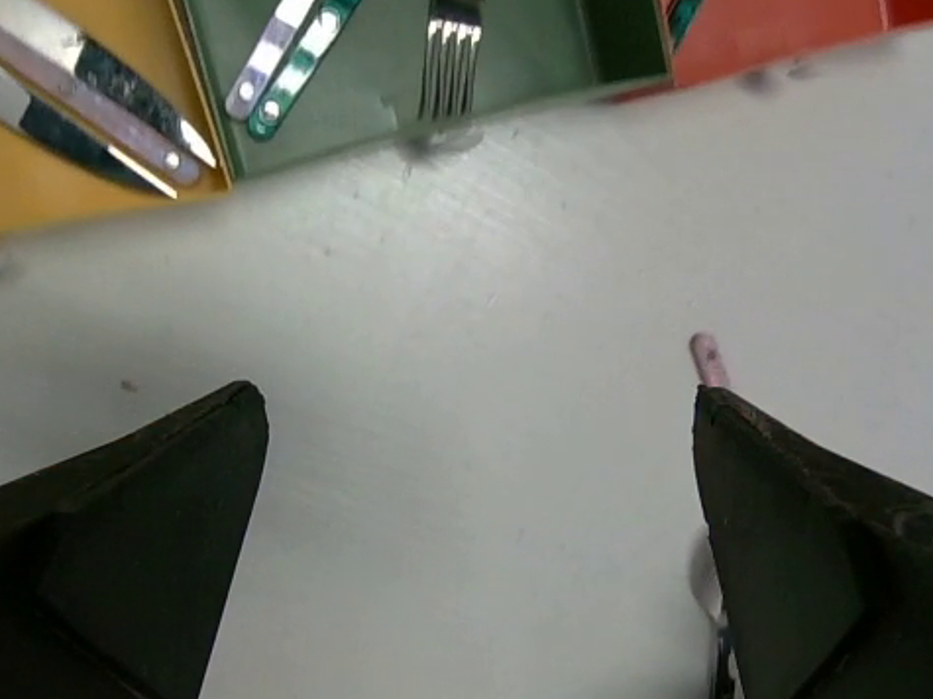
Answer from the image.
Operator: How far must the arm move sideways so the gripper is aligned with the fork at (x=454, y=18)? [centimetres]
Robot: 1.8 cm to the left.
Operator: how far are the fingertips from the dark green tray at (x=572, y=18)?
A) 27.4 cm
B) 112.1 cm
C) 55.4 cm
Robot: A
